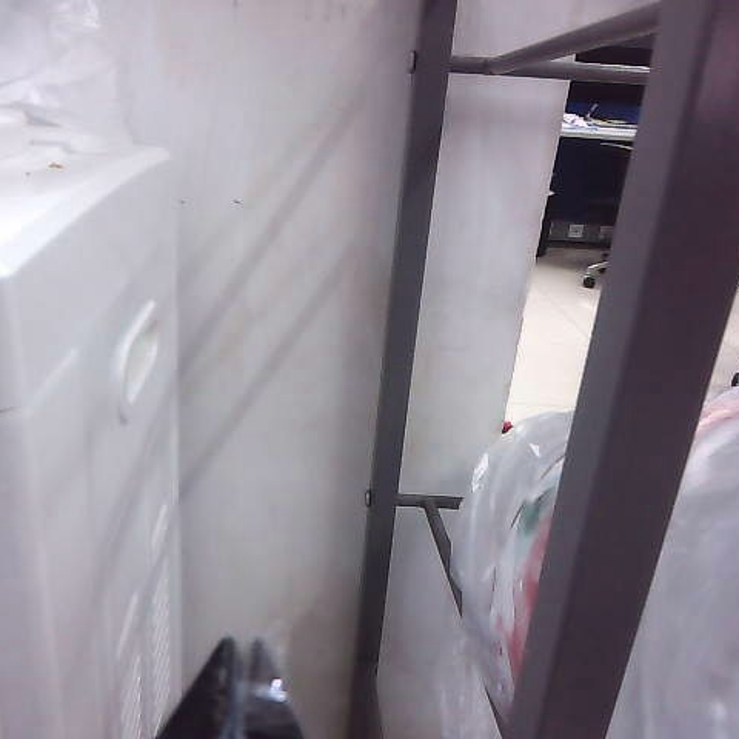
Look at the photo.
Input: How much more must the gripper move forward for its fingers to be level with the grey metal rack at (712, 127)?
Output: Estimated 73 millimeters.
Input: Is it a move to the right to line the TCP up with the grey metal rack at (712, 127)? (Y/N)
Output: Y
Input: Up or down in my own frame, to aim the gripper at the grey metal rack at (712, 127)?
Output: Go up.
